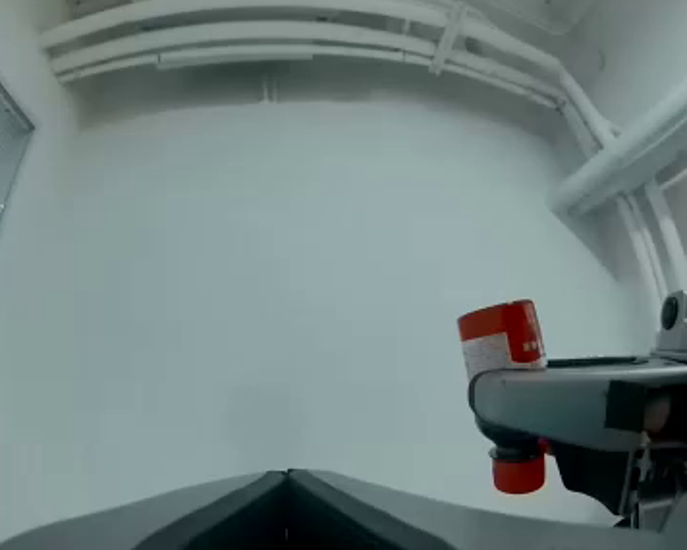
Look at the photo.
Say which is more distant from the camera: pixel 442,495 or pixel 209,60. pixel 209,60
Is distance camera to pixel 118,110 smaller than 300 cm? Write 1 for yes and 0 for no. 1
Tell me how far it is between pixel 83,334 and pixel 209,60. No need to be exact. About 142 cm.
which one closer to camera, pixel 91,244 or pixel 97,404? Pixel 97,404 is the nearer one.
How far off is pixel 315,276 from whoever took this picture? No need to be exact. The camera is 111 cm from pixel 315,276.
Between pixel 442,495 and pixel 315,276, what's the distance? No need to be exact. I get 95 cm.
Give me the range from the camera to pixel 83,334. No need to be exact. I'd say 83 cm.
